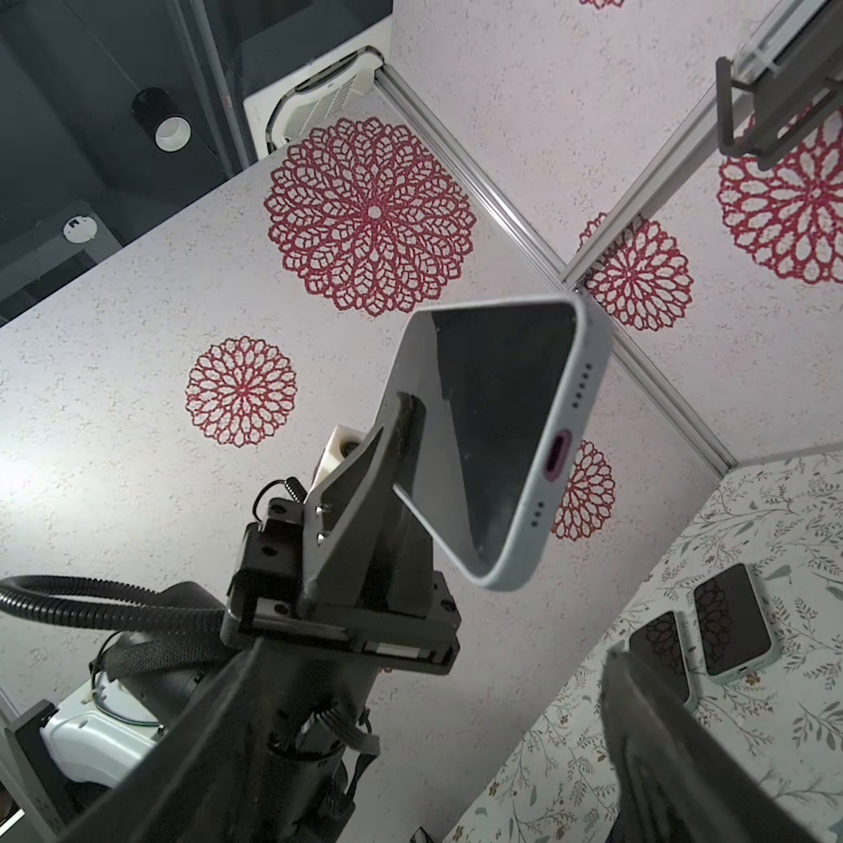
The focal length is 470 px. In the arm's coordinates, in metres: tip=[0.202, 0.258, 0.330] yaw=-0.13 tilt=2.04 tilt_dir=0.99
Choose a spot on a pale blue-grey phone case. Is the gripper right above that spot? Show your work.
Pale blue-grey phone case: at (564, 409)
Where the gripper would land: below the picture
Gap right in the picture ≈ 0.058 m
Gap up in the picture ≈ 0.006 m
Picture right, in the arm's axes = (cos(yaw), sin(yaw)) = (cos(-0.13), sin(-0.13)) = (0.992, -0.130)
Picture up, in the arm's axes = (-sin(yaw), cos(yaw)) = (0.130, 0.992)
Move = gap right × picture right + gap up × picture up = 0.058 × (0.992, -0.130) + 0.006 × (0.130, 0.992) = (0.058, -0.002) m
Goal = tip + move = (0.202, 0.258) + (0.058, -0.002) = (0.260, 0.256) m
Distance to move = √(0.058² + (-0.002)²) = 0.058 m
Lined up (within 0.02 m)? 0.058 ≥ 0.02, so no
